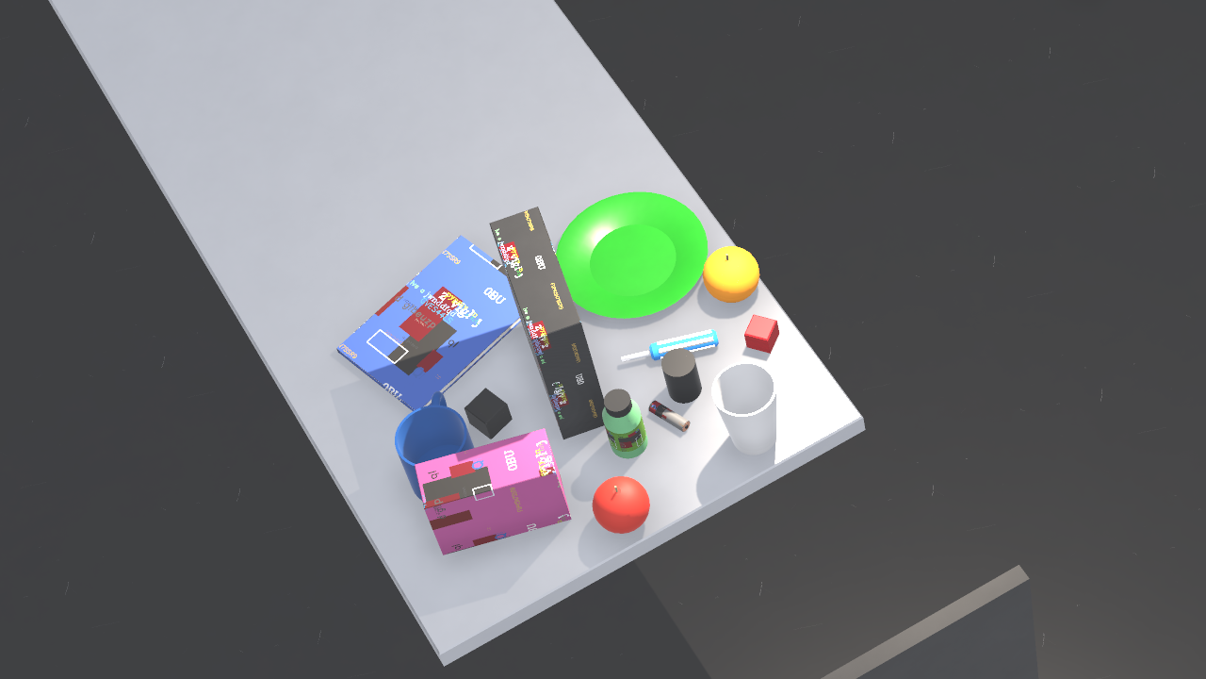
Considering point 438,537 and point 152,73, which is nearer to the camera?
point 438,537

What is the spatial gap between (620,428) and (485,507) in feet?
0.578

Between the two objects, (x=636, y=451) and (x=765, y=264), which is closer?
(x=636, y=451)

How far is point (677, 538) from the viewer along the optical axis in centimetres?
440.9

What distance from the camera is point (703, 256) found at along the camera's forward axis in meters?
3.556

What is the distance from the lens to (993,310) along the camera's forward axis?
14.896 feet

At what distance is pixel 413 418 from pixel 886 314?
132.0cm

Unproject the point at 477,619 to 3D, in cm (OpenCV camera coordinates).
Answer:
(-13.9, 30.8, 335.2)

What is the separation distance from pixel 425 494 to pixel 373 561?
1.160 m

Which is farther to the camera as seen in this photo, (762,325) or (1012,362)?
(1012,362)

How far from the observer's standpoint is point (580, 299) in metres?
3.551

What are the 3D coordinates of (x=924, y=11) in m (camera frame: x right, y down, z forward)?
(0.517, -0.526, 4.878)

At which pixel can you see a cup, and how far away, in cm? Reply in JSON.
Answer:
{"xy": [747, 405], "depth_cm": 341.9}

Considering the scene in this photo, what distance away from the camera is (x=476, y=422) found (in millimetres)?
3474

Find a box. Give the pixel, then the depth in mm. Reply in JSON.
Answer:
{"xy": [550, 322], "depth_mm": 3302}

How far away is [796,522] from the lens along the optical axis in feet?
14.410

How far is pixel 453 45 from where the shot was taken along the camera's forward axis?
3.817 metres

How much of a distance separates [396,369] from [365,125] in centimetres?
37.8

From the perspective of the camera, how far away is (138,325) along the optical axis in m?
4.781
